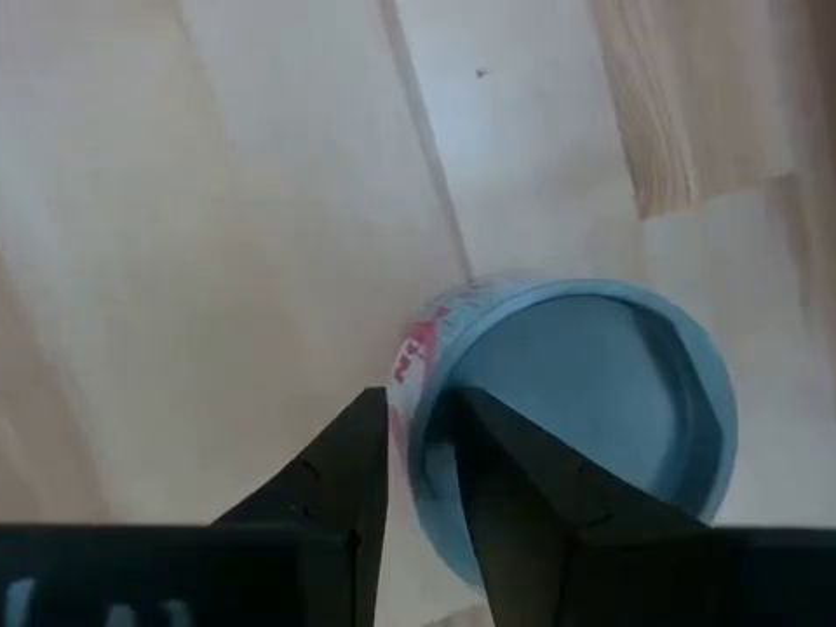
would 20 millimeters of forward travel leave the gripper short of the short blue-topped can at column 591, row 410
No
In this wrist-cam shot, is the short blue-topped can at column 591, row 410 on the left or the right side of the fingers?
right
